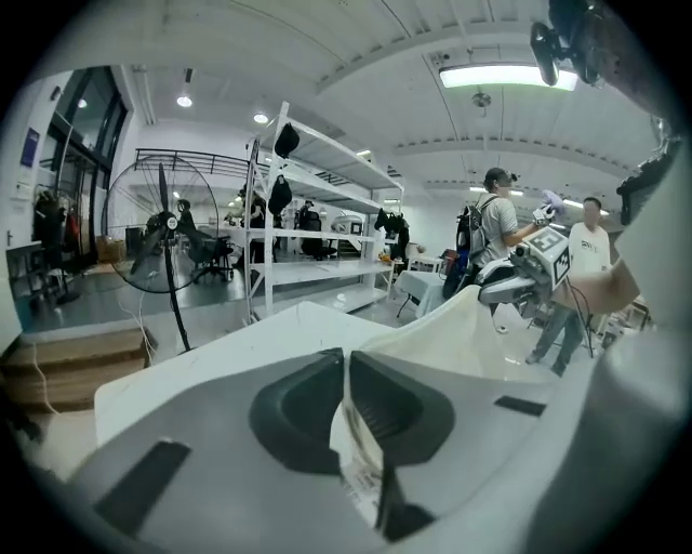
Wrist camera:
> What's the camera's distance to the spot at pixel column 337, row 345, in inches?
Close to 16.1 inches.
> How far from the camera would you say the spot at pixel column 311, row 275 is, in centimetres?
I'd estimate 143.7 centimetres.
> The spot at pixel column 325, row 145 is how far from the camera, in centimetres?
Roughly 124.7 centimetres.
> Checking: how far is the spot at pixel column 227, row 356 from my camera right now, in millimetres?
Maybe 302 millimetres.
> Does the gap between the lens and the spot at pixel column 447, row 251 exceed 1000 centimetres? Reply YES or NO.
NO
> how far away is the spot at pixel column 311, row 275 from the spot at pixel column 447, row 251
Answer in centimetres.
About 498.6 centimetres apart.
